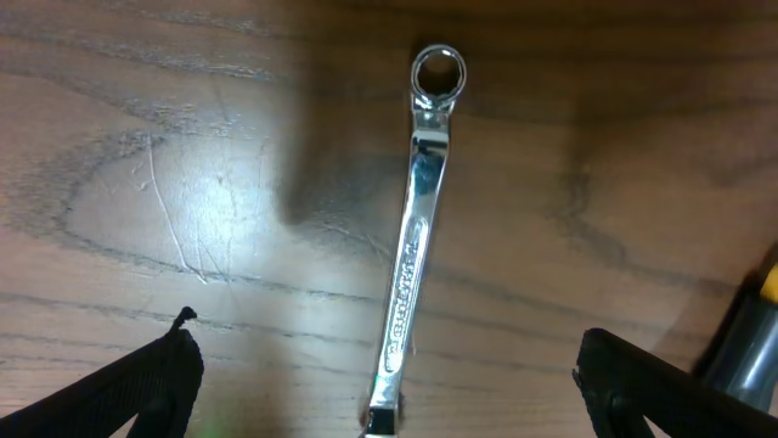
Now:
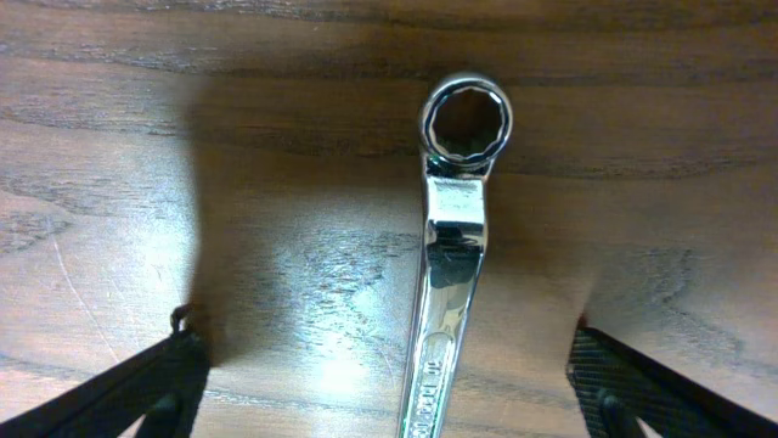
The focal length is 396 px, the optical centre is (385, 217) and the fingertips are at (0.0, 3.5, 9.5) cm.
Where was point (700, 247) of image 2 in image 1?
[593, 176]
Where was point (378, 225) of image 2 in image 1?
[379, 150]
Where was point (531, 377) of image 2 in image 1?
[481, 275]
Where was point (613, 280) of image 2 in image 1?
[536, 197]
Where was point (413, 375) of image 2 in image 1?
[398, 256]
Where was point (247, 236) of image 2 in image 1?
[288, 154]
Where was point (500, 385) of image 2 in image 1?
[459, 280]
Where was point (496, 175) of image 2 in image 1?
[456, 115]
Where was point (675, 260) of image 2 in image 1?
[577, 185]
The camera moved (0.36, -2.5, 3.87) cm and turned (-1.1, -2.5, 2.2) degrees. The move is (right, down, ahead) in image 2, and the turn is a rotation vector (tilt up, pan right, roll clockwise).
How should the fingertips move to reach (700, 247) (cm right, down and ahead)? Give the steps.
Same point in image 1: (593, 176)
Lens distortion: small
Corrected for the turn = (593, 176) rotated by (1.1, 2.5, -2.2) degrees = (614, 159)
Shift in y = 159 − 247 = -88 px
Pixels from centre = 159 − 217 = -58 px
Depth = (focal length × move down − pixels from centre × move ahead) / shift = (396 × (-2.5) − (-58) × 3.87) / (-88) = (-990 − (-224.46)) / (-88) = -765.54 / (-88) = 8.7 cm
Right of the camera = (x − centre x) × depth / focal length = (700 − 385) × 8.7 / 396 = 6.9 cm
Down from the camera = (y − centre y) × depth / focal length = (247 − 217) × 8.7 / 396 = 0.7 cm
From the fingertips = (right, down, depth) − fingertips = (6.9, 0.7, 8.7) − (0.0, 3.5, 9.5) = (6.9, -2.8, -0.8) cm
Between the fingers? no
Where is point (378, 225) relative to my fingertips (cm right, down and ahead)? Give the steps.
Same point in image 1: (379, 150)
Lens distortion: small
Corrected for the turn = (379, 150) rotated by (1.1, 2.5, -2.2) degrees = (394, 142)
Shift in y = 142 − 225 = -83 px
Pixels from centre = 142 − 217 = -75 px
Depth = (focal length × move down − pixels from centre × move ahead) / shift = (396 × (-2.5) − (-75) × 3.87) / (-83) = (-990 − (-290.25)) / (-83) = -699.75 / (-83) = 8.4 cm
Right of the camera = (x − centre x) × depth / focal length = (378 − 385) × 8.4 / 396 = -0.1 cm
Down from the camera = (y − centre y) × depth / focal length = (225 − 217) × 8.4 / 396 = 0.2 cm
From the fingertips = (right, down, depth) − fingertips = (-0.1, 0.2, 8.4) − (0.0, 3.5, 9.5) = (-0.1, -3.3, -1.1) cm
Between the fingers? no
